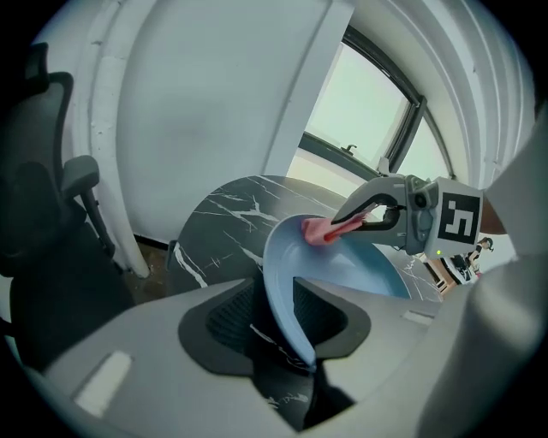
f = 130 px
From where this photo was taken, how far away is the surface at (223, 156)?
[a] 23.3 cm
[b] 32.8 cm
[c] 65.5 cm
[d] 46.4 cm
[d]

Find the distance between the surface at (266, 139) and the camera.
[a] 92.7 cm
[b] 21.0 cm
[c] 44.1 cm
[c]

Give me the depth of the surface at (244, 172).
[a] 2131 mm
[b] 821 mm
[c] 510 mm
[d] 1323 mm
[c]

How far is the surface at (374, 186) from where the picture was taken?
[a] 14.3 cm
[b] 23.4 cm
[a]

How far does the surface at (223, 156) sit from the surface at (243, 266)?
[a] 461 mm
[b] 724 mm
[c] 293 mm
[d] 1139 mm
[a]

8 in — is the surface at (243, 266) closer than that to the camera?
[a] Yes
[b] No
[a]

